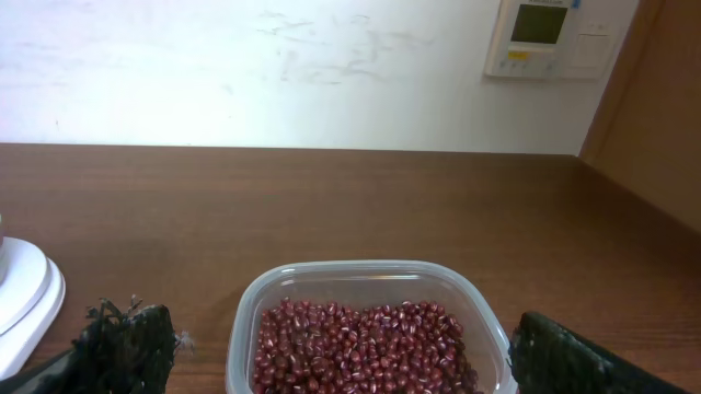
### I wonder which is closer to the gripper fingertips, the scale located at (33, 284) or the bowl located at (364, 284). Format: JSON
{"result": "bowl"}

